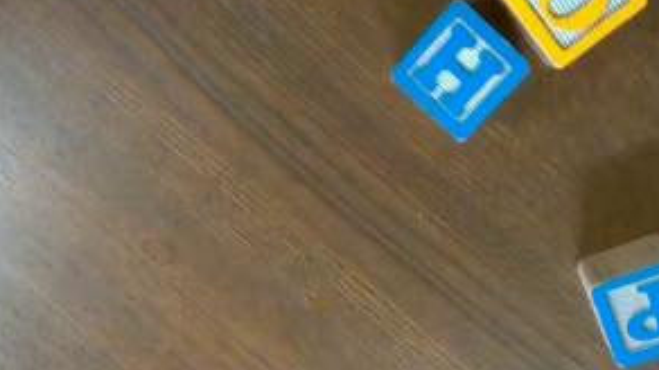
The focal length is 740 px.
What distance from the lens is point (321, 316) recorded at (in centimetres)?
27.5

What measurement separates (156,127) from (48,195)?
0.054 m

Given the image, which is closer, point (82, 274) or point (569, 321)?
point (569, 321)

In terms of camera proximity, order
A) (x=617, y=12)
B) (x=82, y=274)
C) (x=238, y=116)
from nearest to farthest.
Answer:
(x=617, y=12) < (x=238, y=116) < (x=82, y=274)

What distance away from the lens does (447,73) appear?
0.724 feet

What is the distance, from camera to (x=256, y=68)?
26.2cm

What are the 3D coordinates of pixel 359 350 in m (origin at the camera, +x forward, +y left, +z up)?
(0.274, -0.012, -0.063)

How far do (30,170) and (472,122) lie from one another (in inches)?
6.71

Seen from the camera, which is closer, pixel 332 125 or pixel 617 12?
pixel 617 12

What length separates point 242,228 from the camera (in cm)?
27.4

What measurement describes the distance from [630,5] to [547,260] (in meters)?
0.089

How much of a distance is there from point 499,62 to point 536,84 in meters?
0.033

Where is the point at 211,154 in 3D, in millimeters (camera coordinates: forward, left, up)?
(271, 43, 10)

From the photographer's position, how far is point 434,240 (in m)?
0.261

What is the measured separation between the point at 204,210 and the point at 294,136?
4.5cm

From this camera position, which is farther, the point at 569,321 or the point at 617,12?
the point at 569,321

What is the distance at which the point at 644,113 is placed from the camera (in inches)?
9.47

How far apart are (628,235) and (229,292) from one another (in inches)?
5.76

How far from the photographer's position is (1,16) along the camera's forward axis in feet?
0.908

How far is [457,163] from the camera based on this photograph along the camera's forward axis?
0.255m

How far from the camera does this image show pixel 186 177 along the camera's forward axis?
0.901 ft

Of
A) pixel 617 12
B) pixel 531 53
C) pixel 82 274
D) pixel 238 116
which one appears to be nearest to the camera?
pixel 617 12

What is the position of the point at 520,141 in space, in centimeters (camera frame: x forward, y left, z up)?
(25.0, -6.4, 1.4)
